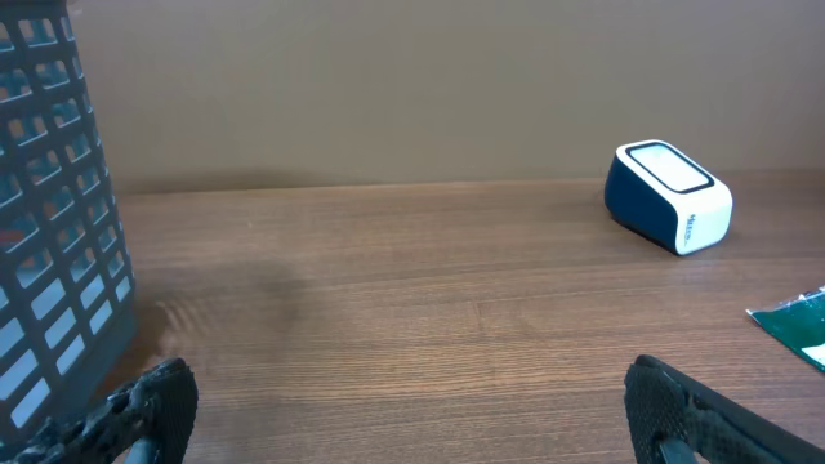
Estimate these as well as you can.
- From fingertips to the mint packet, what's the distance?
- around 41 centimeters
